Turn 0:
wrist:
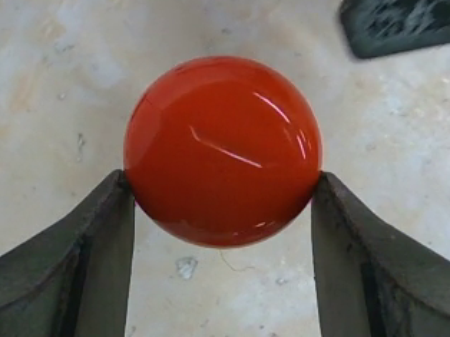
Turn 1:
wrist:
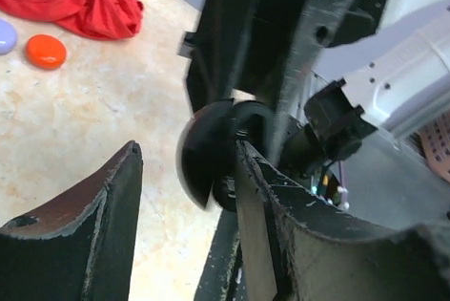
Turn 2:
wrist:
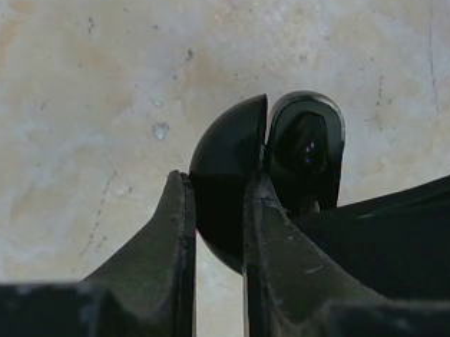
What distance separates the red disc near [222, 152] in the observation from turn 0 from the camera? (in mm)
128
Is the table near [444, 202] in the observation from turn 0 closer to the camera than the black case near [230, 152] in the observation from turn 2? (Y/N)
N
